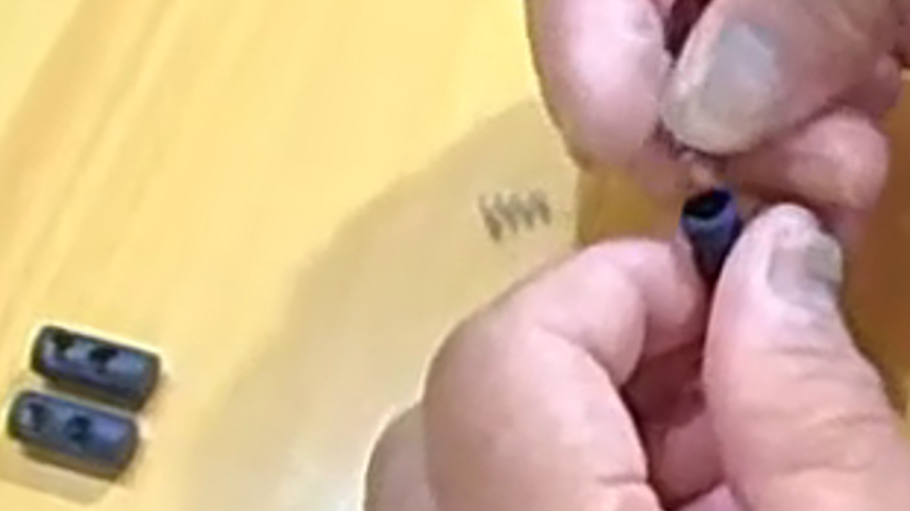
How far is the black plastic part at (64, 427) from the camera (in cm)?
30.9
